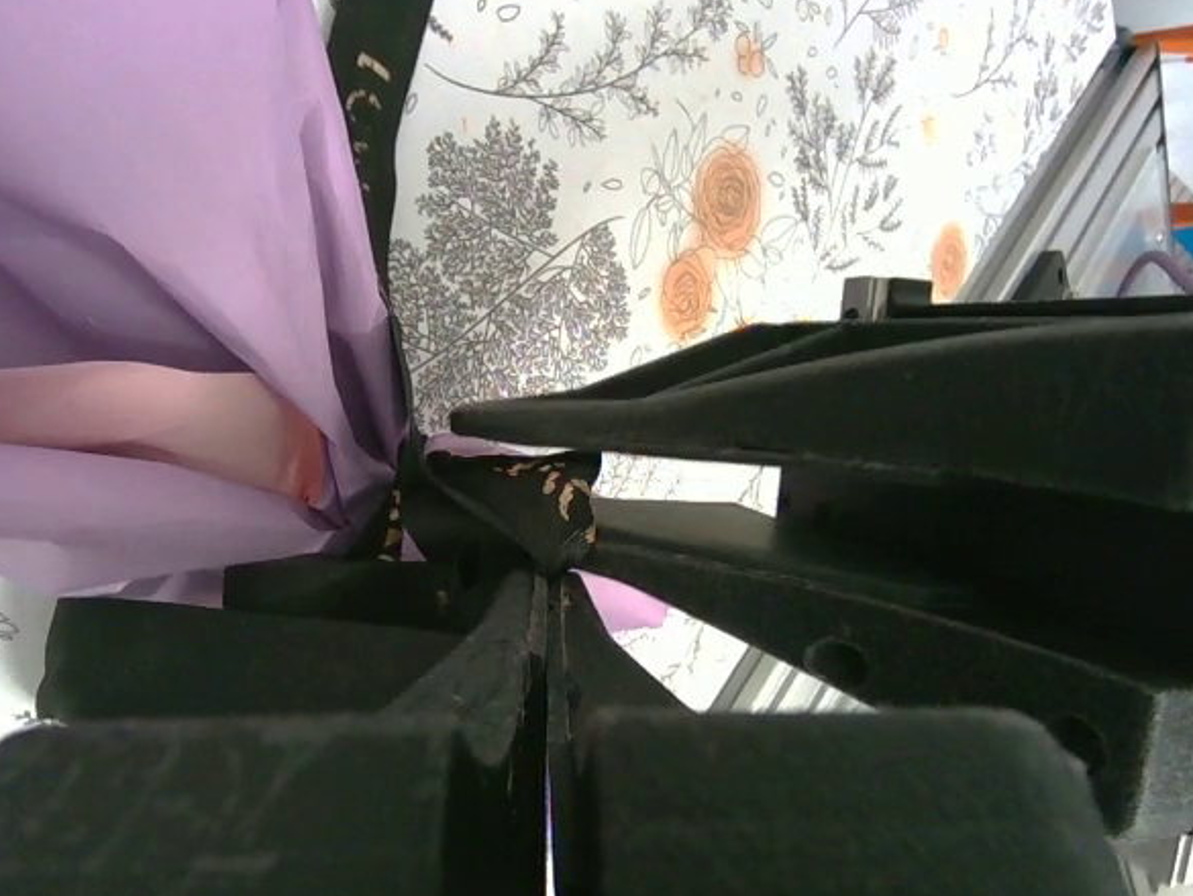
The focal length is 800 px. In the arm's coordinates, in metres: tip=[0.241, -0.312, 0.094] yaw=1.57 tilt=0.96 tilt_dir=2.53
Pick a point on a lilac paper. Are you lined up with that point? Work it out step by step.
Lilac paper: at (129, 188)
Where the gripper would land, going straight down: (349, 518)
Offset right in the picture ≈ -0.063 m
Offset up in the picture ≈ 0.066 m
Picture right, in the arm's axes = (cos(yaw), sin(yaw)) = (cos(1.57), sin(1.57)) = (0.001, 1.000)
Picture up, in the arm's axes = (-sin(yaw), cos(yaw)) = (-1.000, 0.001)
Move = offset right × picture right + offset up × picture up = -0.063 × (0.001, 1.000) + 0.066 × (-1.000, 0.001) = (-0.066, -0.063) m
New position = tip + move = (0.241, -0.312) + (-0.066, -0.063) = (0.175, -0.375) m
Length of the move = √((-0.066)² + (-0.063)²) = 0.091 m
Lined up (within 0.02 m)? 0.091 ≥ 0.02, so no
